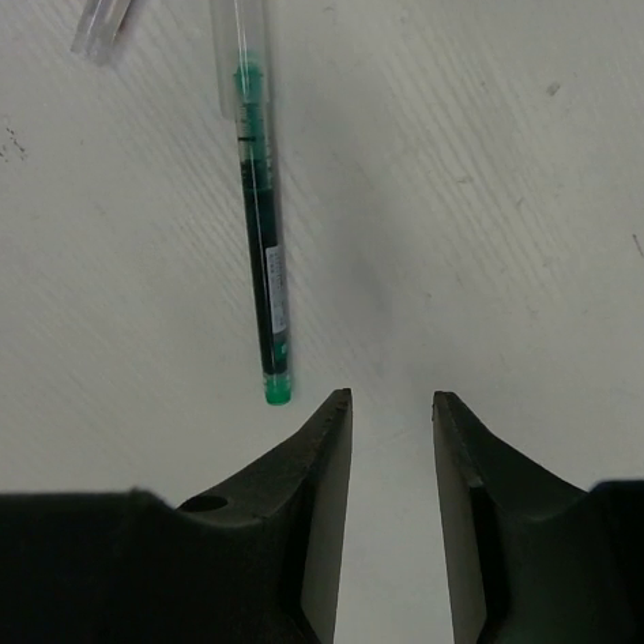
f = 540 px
(1) How far is the green pen from my fingertips?
[A] 0.12 m
[B] 0.06 m
Solution: [A] 0.12 m
